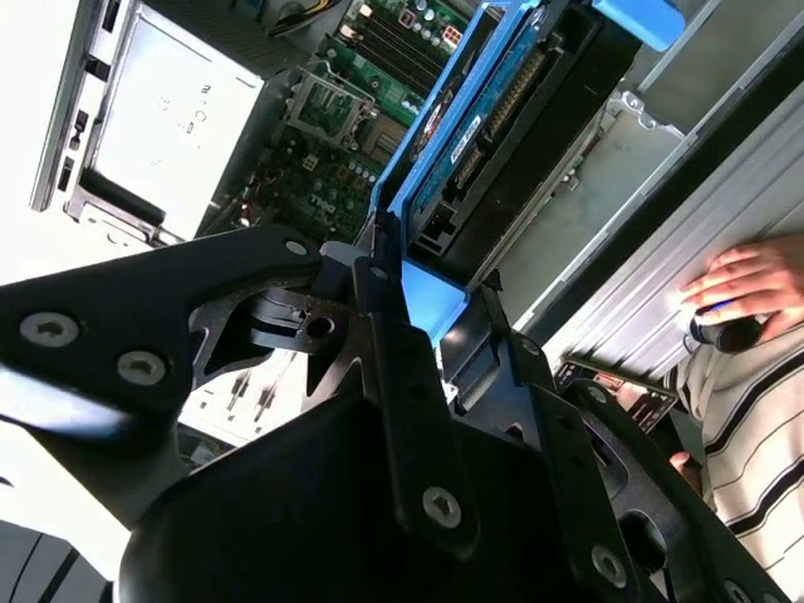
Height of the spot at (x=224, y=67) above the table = 5.3in.
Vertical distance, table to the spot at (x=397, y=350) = 15.3in.
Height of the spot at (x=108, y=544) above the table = 16.7in.
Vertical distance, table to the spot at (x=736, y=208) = 0.0in.
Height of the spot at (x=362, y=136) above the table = 0.0in.
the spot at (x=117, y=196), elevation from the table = 5.4in.
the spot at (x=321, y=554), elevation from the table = 16.7in.
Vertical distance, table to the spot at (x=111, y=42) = 5.6in.
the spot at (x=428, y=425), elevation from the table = 15.9in.
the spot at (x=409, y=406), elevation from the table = 15.8in.
